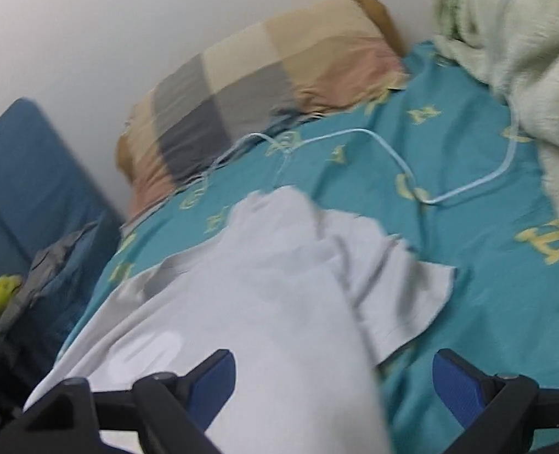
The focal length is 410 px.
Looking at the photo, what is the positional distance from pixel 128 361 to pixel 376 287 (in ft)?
0.909

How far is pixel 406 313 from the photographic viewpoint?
10.51 inches

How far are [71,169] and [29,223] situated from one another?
247mm

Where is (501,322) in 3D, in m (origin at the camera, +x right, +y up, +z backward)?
(0.145, -0.062, -0.234)

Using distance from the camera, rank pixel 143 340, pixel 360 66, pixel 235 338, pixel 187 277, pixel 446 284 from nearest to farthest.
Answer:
1. pixel 446 284
2. pixel 235 338
3. pixel 143 340
4. pixel 187 277
5. pixel 360 66

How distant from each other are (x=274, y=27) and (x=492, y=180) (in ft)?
2.531

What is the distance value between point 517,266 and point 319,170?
13.46 inches

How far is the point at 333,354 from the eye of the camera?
0.246m

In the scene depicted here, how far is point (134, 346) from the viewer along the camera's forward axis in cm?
42.2

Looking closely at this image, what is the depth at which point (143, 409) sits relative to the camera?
0.075m

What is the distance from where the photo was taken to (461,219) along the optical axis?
33.9cm

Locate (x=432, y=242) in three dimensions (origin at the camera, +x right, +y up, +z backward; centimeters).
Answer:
(13.3, -1.2, -34.1)

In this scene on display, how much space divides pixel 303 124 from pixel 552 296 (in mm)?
657

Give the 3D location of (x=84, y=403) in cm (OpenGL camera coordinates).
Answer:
(-4.1, -3.4, -7.1)

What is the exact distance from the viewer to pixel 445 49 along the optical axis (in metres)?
0.614

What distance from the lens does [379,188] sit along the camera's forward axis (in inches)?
17.88

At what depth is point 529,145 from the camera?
347 millimetres

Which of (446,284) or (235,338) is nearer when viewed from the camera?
(446,284)

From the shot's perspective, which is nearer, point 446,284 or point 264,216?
point 446,284

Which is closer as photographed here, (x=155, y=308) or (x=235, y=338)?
(x=235, y=338)

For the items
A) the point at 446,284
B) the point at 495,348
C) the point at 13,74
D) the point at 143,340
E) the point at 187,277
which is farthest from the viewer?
the point at 13,74

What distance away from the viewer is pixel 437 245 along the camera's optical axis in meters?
0.333

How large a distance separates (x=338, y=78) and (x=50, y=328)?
97.7 cm
